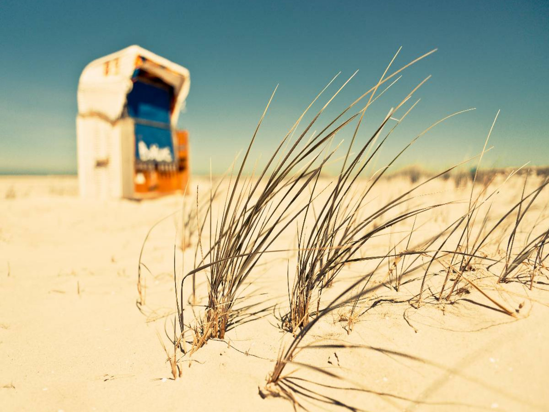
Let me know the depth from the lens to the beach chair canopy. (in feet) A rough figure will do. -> approx. 13 feet
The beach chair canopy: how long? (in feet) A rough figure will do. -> approx. 4 feet
